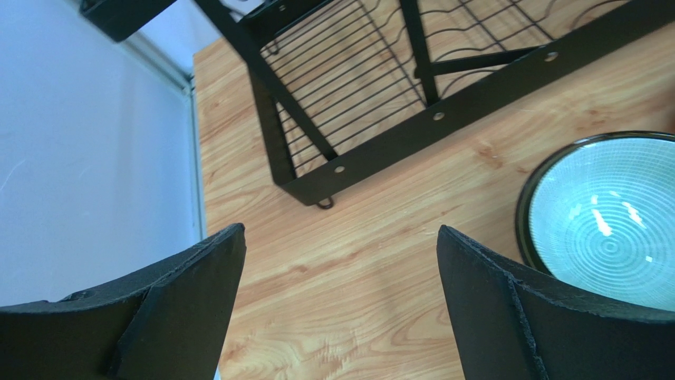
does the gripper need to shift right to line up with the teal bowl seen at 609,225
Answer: yes
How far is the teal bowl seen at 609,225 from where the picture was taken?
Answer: approx. 22.1 cm
